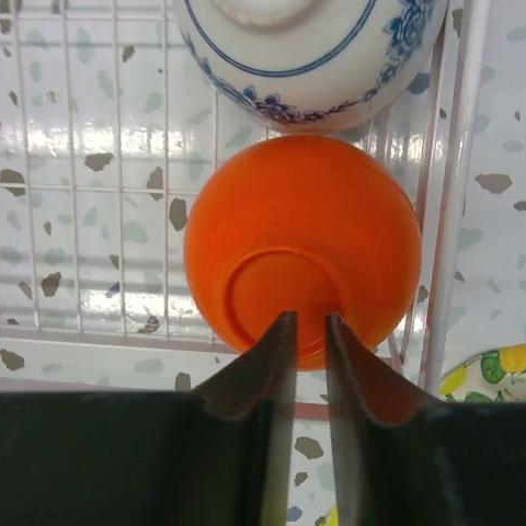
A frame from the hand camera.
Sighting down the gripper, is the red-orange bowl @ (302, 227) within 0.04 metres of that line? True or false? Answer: true
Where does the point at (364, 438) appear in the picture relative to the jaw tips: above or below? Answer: below
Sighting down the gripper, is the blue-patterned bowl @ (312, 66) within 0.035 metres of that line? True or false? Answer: false
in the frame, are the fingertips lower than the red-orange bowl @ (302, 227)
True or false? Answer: true
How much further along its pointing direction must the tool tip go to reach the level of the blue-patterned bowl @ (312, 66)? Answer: about 0.075 metres
